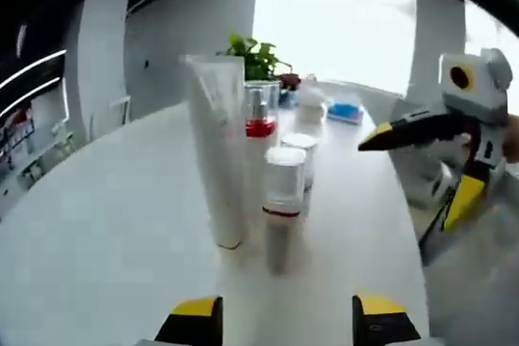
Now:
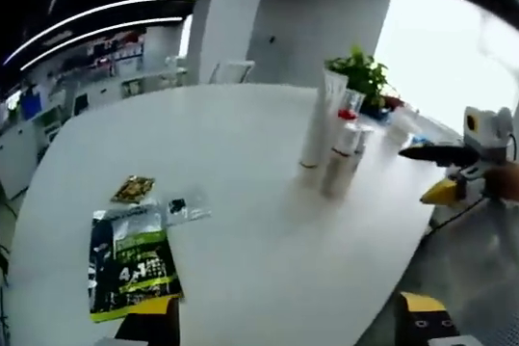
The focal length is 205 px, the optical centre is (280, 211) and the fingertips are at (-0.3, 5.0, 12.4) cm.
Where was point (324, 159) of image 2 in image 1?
[251, 223]
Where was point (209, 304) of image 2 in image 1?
out of view
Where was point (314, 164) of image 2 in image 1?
[236, 239]
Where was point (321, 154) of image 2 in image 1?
[243, 217]
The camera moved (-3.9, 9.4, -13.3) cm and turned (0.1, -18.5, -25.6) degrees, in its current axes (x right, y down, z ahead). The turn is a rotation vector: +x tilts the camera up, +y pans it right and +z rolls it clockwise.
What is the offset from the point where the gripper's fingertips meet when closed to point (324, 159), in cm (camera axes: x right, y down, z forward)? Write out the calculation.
Same point in image 1: (251, 223)
Lens distortion: small
With the camera's turn undone = (251, 223) rotated by (-0.1, 18.5, 25.6) degrees = (313, 224)
Shift in y = 224 - 159 = 65 px
Pixels from centre = 224 - 211 = 13 px
Depth = (focal length * move down - pixels from centre * move ahead) / shift = (205 * 9.4 - 13 * (-13.3)) / 65 = (1927 - (-172.9)) / 65 = 2099.9 / 65 = 32.3 cm
Right of the camera: about 7.1 cm
Down from the camera: about -8.5 cm
Offset = (right, down, depth) - fingertips = (7.1, -8.5, 32.3) - (-0.3, 5.0, 12.4) = (7.4, -13.5, 19.9) cm
If I closed now, would that point be between the fingertips? no
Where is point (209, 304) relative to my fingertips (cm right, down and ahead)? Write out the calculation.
Same point in image 1: out of view, so can't triangulate
Depth by eye: about 17.3 cm
Right of the camera: about -6.9 cm
Down from the camera: about 8.9 cm
Offset = (right, down, depth) - fingertips = (-6.9, 8.9, 17.3) - (-0.3, 5.0, 12.4) = (-6.6, 3.9, 4.9) cm
If I closed now, would that point be between the fingertips? no
